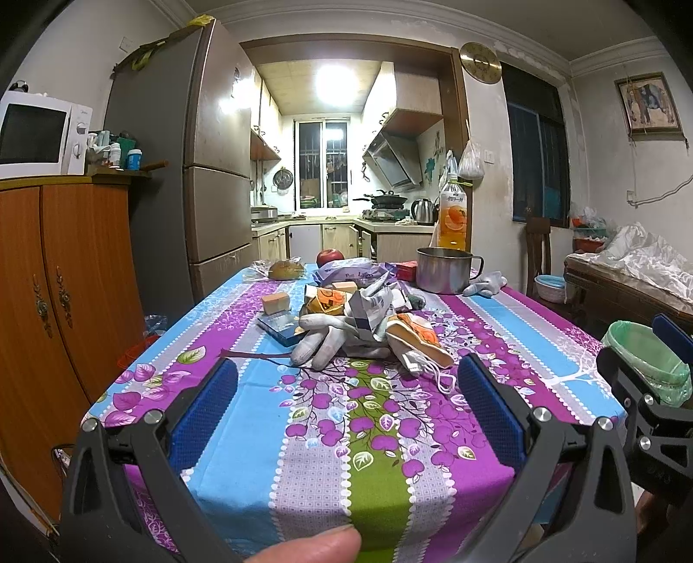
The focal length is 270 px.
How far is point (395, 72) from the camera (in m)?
1.498
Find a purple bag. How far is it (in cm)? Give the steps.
Location: (353, 273)
Edge pixels: (314, 271), (386, 272)
Apparent size = sqrt((386 - 314)**2 + (272 - 271)**2) = 72 px
Real size ~ 18.0 cm
Depth = focal length * real size / apparent size = 270 * 18.0 / 72 = 67.5 cm
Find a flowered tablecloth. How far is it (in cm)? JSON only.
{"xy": [381, 432], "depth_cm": 22.3}
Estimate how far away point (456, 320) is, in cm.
45.8
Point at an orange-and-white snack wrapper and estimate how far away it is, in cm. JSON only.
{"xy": [418, 336], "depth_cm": 32.7}
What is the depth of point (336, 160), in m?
3.539
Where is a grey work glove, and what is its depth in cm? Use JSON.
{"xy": [328, 336], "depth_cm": 33.6}
